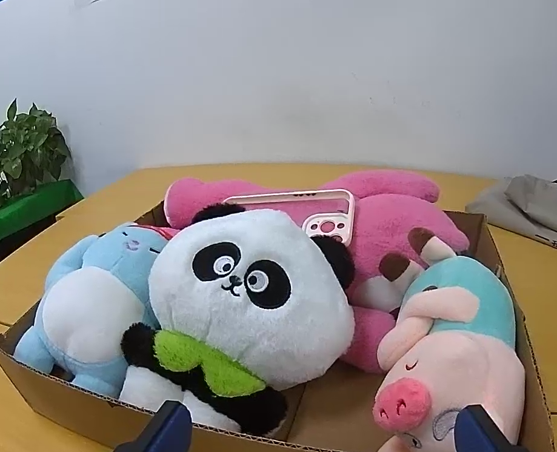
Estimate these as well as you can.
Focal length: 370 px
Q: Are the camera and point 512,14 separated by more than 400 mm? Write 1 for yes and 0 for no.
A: 1
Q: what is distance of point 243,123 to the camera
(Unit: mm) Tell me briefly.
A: Roughly 1061 mm from the viewpoint.
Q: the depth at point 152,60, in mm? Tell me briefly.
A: It's roughly 1050 mm from the lens.
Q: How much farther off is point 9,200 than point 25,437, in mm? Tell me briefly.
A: Looks like 901 mm.
